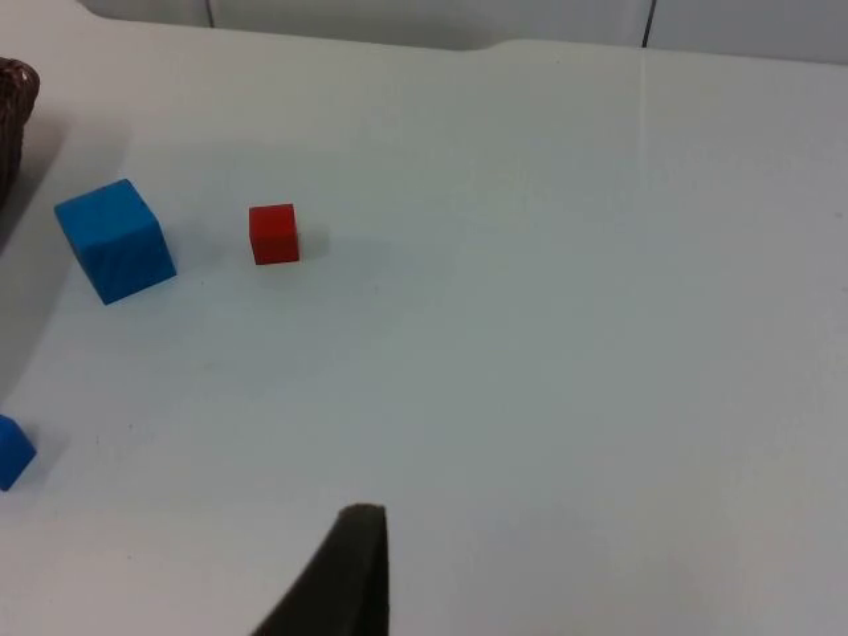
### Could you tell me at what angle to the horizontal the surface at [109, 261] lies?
88 degrees

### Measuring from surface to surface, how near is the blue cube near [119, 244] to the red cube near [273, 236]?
5.1cm

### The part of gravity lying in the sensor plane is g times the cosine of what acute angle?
49 degrees

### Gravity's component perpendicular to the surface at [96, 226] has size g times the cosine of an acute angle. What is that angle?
1 degree

